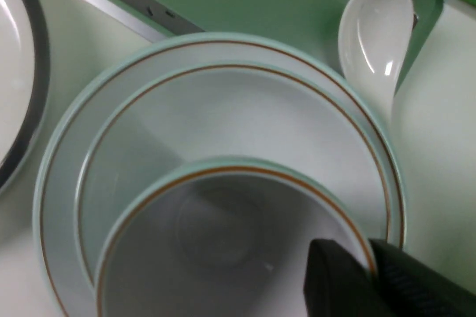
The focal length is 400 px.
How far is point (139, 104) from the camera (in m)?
0.204
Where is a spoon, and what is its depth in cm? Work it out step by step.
Pixel: (377, 20)
Endpoints: (338, 47), (402, 63)
Apparent span = sqrt((402 - 338)**2 + (63 - 47)**2) = 66 px
True span ~ 3.5 cm
Depth = focal length * true span / apparent span = 400 * 3.5 / 66 = 21.2 cm
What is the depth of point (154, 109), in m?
0.205
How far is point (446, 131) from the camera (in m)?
0.224
